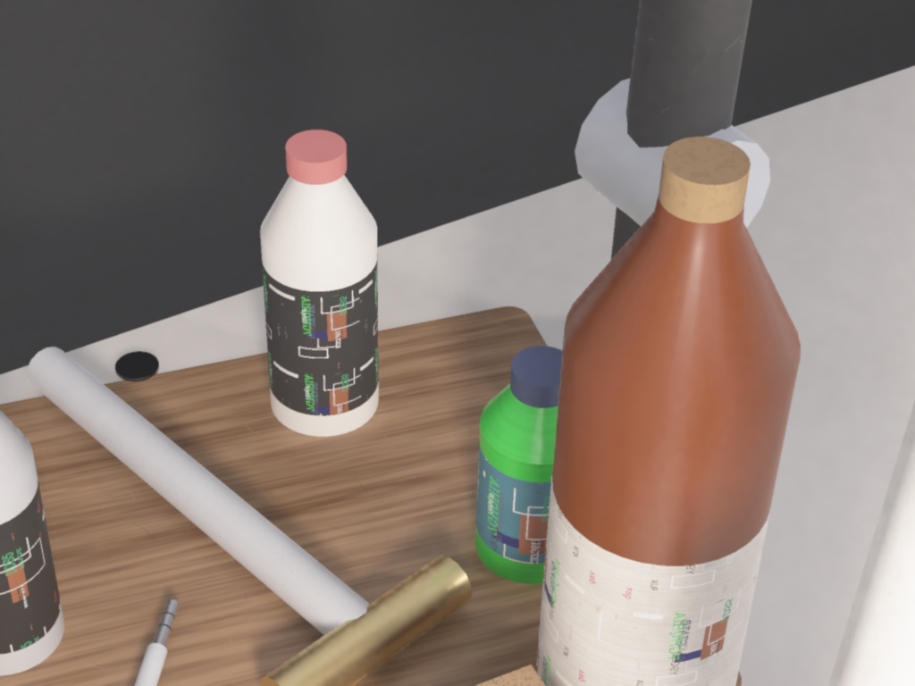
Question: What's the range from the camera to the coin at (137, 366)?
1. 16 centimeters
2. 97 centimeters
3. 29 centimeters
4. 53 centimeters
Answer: 2

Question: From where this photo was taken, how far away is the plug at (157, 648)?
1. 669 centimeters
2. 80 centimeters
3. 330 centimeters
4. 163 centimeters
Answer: 2

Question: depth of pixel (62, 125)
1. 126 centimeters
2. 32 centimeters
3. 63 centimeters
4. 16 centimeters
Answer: 1

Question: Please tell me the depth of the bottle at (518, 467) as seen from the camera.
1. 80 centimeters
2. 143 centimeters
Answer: 1

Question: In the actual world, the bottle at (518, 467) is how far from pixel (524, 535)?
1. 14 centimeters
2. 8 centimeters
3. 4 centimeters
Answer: 3

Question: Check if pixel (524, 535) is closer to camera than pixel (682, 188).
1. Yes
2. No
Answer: 2

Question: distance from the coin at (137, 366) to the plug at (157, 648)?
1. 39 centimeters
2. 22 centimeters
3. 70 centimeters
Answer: 2

